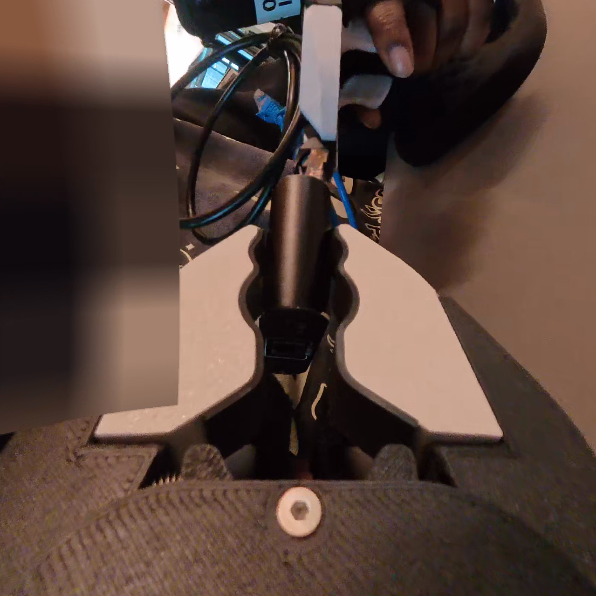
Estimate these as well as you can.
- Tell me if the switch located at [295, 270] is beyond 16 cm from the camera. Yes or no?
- no
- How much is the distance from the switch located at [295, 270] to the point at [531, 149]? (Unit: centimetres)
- About 16.0 cm.
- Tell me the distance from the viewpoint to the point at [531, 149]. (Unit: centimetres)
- Its depth is about 18.8 cm.
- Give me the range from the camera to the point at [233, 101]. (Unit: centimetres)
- Close to 36.5 cm.
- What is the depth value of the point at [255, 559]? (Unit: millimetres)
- Roughly 50 mm.
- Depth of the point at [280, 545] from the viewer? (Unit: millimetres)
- About 51 mm from the camera.
